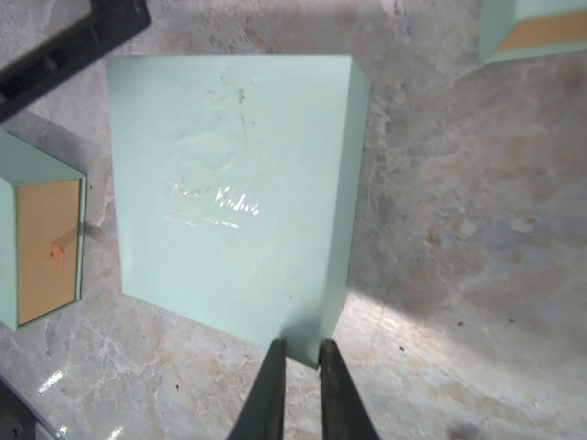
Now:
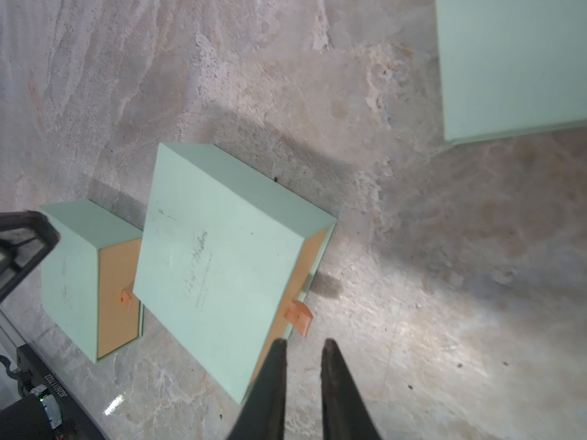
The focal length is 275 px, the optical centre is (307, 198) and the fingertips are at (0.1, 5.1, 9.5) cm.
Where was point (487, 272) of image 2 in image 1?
[505, 218]
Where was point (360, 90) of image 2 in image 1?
out of view
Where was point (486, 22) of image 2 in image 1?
out of view
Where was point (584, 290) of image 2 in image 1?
out of view
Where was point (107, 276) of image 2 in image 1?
[30, 223]
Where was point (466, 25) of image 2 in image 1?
out of view
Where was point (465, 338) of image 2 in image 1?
[469, 293]
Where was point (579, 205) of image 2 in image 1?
out of view
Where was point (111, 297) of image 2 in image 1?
[37, 251]
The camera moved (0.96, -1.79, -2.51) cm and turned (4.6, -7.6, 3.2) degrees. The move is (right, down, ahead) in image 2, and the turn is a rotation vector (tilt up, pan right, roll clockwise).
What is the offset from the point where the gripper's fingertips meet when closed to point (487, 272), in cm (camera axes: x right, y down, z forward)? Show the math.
Same point in image 1: (505, 218)
Lens distortion: small
With the camera's turn undone = (505, 218) rotated by (-4.6, 7.6, -3.2) degrees = (570, 230)
Shift in x = 570 - 487 = 83 px
Pixels from centre = 570 - 307 = 263 px
Depth = (focal length * move right - pixels from centre * move ahead) / shift = (275 * 0.96 - 263 * (-2.51)) / 83 = (264 - (-660.13)) / 83 = 924.13 / 83 = 11.1 cm
Right of the camera ~ 7.3 cm
Down from the camera ~ 2.8 cm
Offset = (right, down, depth) - fingertips = (7.3, 2.8, 11.1) - (0.1, 5.1, 9.5) = (7.2, -2.3, 1.6) cm
Between the fingers? no
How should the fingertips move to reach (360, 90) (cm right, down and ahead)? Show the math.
Same point in image 1: out of view, so can't triangulate
Depth ~ 12.7 cm
Right of the camera ~ 2.5 cm
Down from the camera ~ -4.7 cm
Offset = (right, down, depth) - fingertips = (2.5, -4.7, 12.7) - (0.1, 5.1, 9.5) = (2.4, -9.8, 3.2) cm
Between the fingers? no
